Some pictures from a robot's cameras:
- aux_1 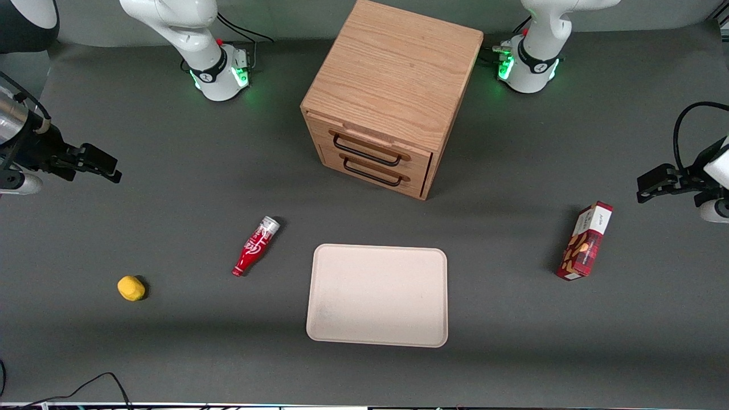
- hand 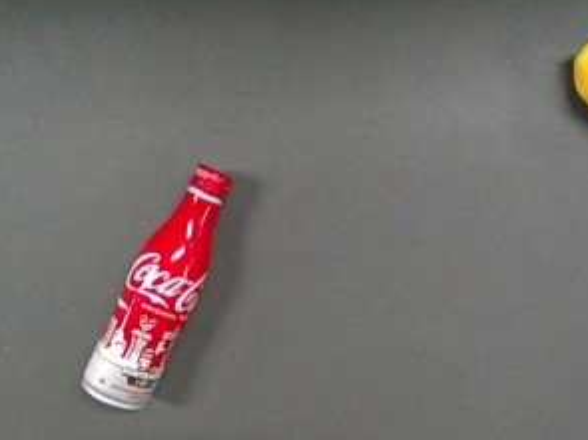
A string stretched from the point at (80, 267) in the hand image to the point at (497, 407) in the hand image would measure 34.2 centimetres.
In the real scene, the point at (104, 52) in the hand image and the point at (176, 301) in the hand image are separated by 19.7 centimetres, point to point.
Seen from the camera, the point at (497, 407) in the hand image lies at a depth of 57.8 centimetres.
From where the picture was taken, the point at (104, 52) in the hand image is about 60.3 centimetres away.
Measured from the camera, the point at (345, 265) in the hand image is 58.8 centimetres away.
